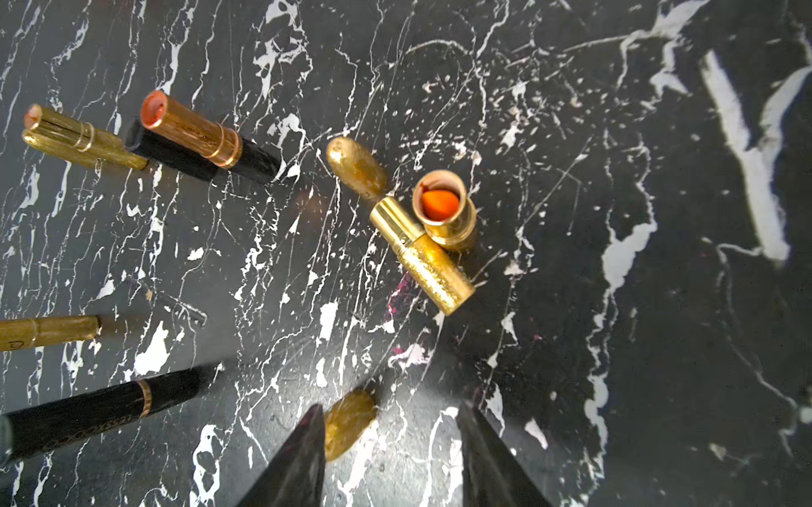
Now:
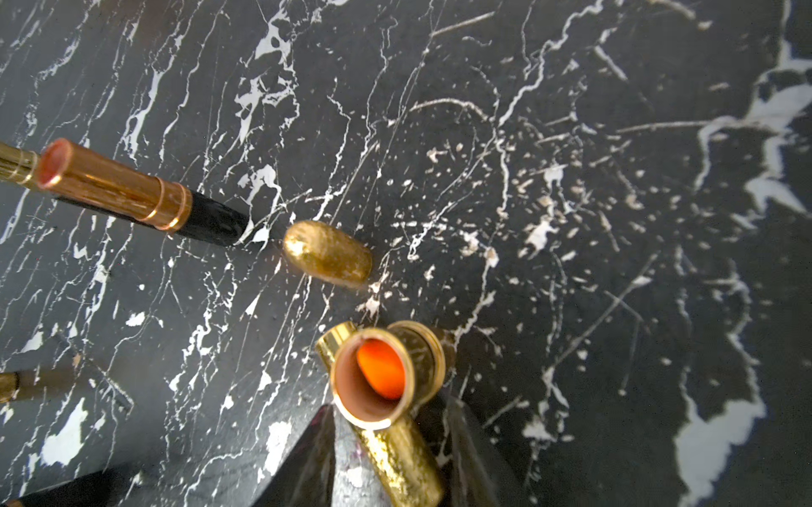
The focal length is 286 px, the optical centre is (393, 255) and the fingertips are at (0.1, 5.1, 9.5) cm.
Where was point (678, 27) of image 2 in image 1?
out of view
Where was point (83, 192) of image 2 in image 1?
[175, 136]
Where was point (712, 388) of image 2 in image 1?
[625, 220]
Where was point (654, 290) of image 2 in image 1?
[589, 162]
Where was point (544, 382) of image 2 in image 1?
[517, 237]
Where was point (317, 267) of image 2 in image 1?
[350, 172]
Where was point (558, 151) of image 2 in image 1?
[522, 71]
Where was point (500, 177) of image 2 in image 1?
[479, 97]
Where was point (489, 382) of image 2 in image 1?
[479, 245]
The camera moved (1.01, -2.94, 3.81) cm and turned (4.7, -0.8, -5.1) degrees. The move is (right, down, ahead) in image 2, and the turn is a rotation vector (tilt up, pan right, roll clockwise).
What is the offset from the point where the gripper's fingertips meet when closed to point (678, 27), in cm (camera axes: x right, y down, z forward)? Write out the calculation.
Match in image 1: out of view, so can't triangulate
Depth ≈ 9.8 cm
Right of the camera ≈ 9.8 cm
Down from the camera ≈ -7.3 cm
Offset = (right, down, depth) - fingertips = (9.8, -7.3, 9.8) - (0.1, 5.1, 9.5) = (9.7, -12.4, 0.3) cm
Between the fingers? no
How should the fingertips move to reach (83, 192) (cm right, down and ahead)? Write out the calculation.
Match in image 1: (175, 136)
Lens distortion: small
Corrected for the turn = (175, 136) rotated by (-4.7, 0.8, 5.1) degrees = (198, 146)
Parallax in x = 198 - 83 = 115 px
Pixels from centre = 198 - 393 = -195 px
Depth = (focal length * move right - pixels from centre * move ahead) / parallax = (286 * 1.01 - (-195) * 3.81) / 115 = (288.86 - (-742.95)) / 115 = 1031.81 / 115 = 9.0 cm
Right of the camera = (x - centre x) * depth / focal length = (83 - 393) * 9.0 / 286 = -9.8 cm
Down from the camera = (y - centre y) * depth / focal length = (192 - 255) * 9.0 / 286 = -2.0 cm
Offset = (right, down, depth) - fingertips = (-9.8, -2.0, 9.0) - (0.1, 5.1, 9.5) = (-9.9, -7.1, -0.5) cm
Between the fingers? no
